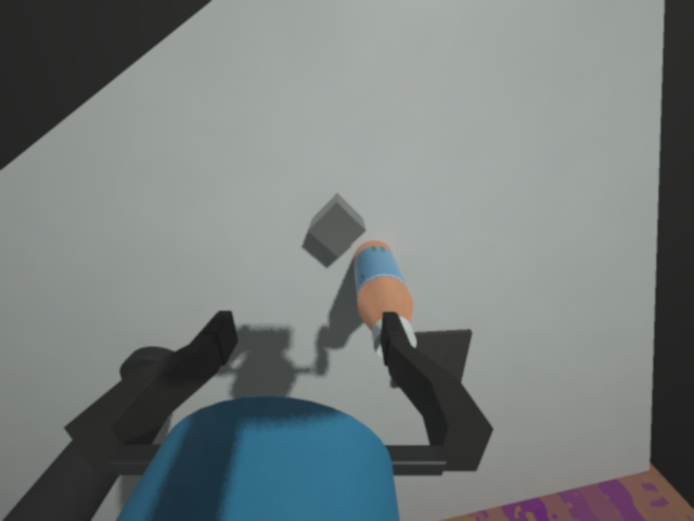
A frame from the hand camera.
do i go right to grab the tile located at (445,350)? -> yes
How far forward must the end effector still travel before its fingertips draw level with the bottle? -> 5.1 centimeters
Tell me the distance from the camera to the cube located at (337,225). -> 23.9 centimeters
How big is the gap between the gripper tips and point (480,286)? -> 25.2 centimeters
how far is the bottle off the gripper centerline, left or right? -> right by 5.1 centimeters
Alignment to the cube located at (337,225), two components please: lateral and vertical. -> right by 1.5 centimeters, then up by 3.0 centimeters
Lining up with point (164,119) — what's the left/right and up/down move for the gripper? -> left by 14.1 centimeters, then up by 11.9 centimeters
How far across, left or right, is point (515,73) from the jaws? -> right by 16.9 centimeters
